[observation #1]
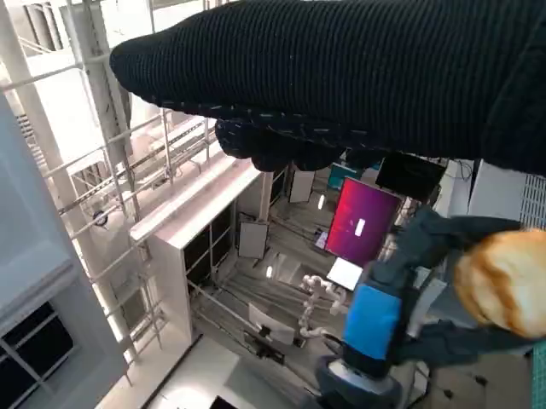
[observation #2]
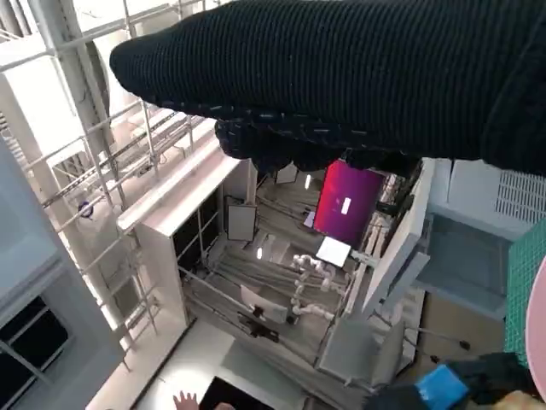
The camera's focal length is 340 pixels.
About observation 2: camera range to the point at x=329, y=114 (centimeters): 6
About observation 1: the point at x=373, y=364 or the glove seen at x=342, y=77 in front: glove seen at x=342, y=77
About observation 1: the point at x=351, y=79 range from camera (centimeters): 14
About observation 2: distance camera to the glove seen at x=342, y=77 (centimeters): 6
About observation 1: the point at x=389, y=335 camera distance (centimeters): 25
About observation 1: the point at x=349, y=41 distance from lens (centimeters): 14
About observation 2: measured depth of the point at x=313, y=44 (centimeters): 6
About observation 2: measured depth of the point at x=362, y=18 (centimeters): 6
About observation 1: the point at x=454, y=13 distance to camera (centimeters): 12
